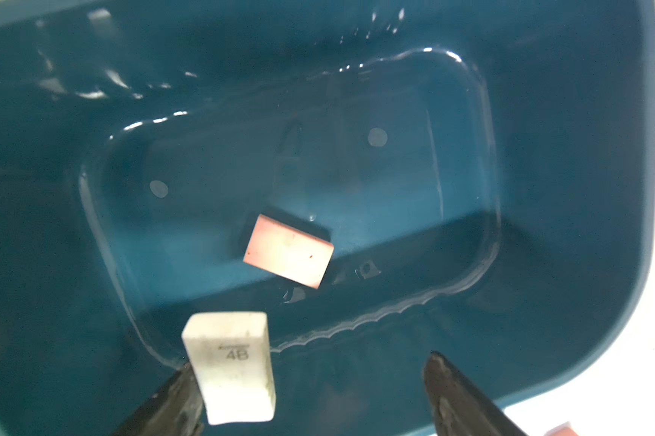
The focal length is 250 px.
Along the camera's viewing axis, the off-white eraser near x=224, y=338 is 7.0 centimetres out.
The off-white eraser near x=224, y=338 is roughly 2.3 centimetres across.
